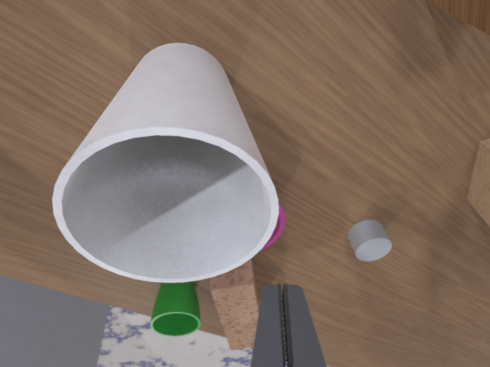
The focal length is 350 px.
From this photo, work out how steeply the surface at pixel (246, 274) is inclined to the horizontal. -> About 90 deg
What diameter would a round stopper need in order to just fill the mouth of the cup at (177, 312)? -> About 4 cm
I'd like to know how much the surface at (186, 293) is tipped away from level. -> About 81 deg
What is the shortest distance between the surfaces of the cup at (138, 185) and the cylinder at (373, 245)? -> About 16 cm
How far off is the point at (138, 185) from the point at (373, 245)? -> About 21 cm
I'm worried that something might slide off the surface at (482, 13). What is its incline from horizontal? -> About 90 deg
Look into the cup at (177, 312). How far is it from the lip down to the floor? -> About 3 cm
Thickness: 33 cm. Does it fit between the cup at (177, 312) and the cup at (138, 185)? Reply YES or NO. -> NO
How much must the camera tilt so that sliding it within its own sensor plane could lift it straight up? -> About 49 deg
